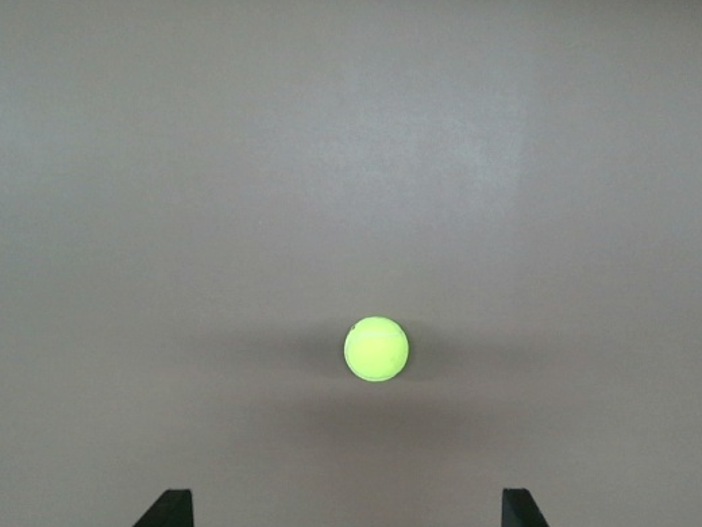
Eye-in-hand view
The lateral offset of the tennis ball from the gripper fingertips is 0.004 m right.
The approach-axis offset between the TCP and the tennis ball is 0.286 m.
